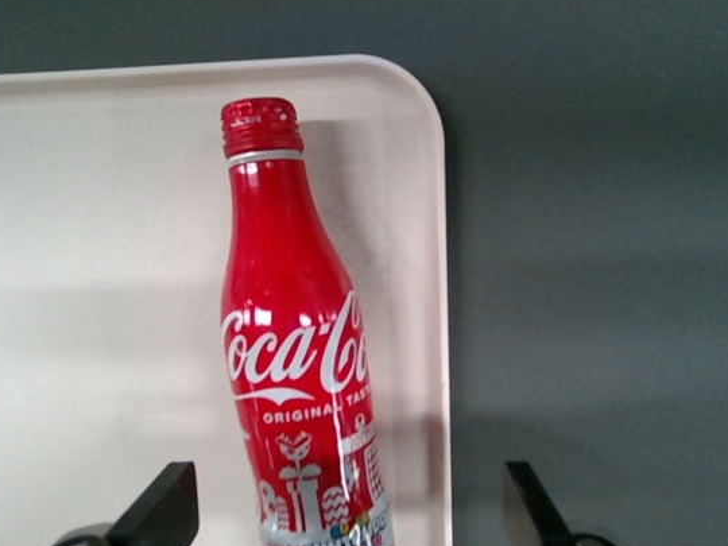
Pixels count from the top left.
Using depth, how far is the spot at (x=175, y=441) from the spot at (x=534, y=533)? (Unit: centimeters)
17.7 centimeters

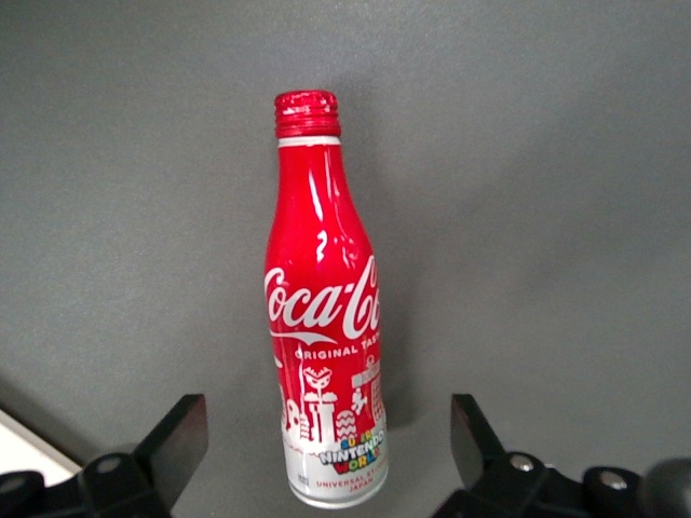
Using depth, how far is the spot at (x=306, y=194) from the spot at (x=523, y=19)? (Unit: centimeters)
13.7 centimeters

